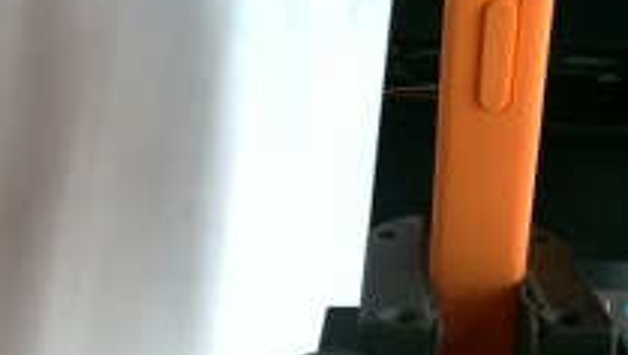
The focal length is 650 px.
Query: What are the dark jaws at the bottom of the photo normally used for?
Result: They are used for gripping and holding objects.
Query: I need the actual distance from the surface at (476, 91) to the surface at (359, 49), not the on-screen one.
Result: about 32.7cm
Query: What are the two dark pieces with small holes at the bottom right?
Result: Gripper jaws
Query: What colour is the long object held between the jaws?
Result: The long object held between the jaws is orange.
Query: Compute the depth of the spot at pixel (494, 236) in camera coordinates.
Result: about 7.9cm
